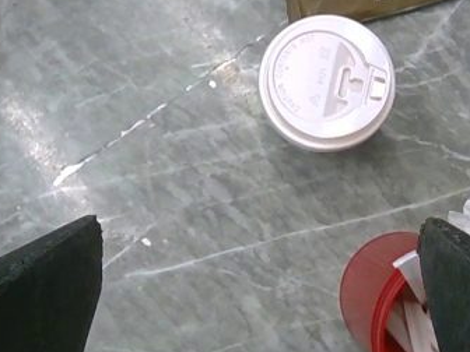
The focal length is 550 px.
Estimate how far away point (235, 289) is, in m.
0.454
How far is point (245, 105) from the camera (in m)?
0.466
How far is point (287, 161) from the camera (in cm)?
46.3
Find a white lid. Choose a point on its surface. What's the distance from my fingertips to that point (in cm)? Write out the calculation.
Where the fingertips would meet: at (260, 228), depth ≈ 14.9 cm
White lid: at (328, 69), depth ≈ 35.2 cm
Forward = object depth - fingertip depth = 35.2 - 14.9 = 20.3 cm
Right of the fingertips ≈ 3.6 cm
Down from the fingertips ≈ -7.7 cm
Straight-line distance = √(forward² + right² + down²) = √(20.3² + 3.6² + (-7.7)²) = 22.0 cm
